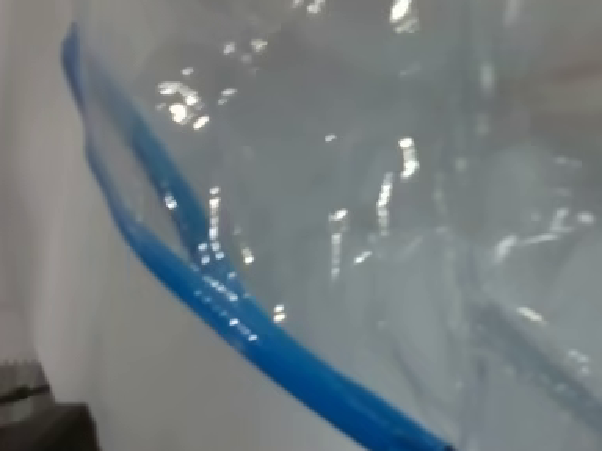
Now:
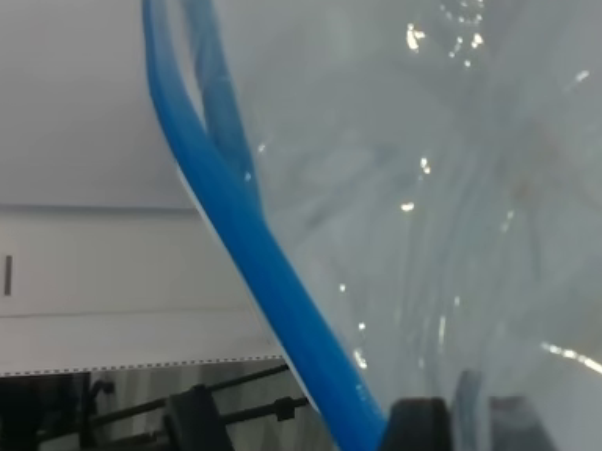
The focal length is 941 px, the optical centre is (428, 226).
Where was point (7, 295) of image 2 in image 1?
out of view
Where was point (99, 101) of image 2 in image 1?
out of view
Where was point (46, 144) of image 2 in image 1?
out of view
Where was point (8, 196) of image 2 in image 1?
out of view
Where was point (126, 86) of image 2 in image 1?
out of view
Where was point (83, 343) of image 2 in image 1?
out of view
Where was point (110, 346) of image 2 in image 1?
out of view
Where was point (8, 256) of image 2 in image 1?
out of view
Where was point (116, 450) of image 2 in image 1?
on the gripper
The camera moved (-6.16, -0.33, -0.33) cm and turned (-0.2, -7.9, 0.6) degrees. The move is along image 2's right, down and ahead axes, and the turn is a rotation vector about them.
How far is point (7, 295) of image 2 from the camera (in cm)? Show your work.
In image 1: out of view, so can't triangulate
Depth: about 140.5 cm
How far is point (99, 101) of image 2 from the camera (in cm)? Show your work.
In image 1: out of view, so can't triangulate
Depth: about 89.5 cm
